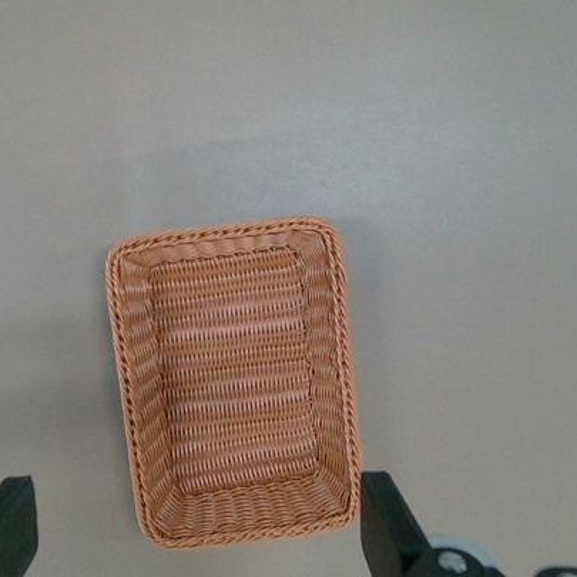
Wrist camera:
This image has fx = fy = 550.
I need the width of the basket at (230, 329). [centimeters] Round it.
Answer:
About 24 cm across.
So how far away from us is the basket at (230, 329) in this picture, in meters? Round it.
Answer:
Depth: 0.63 m.
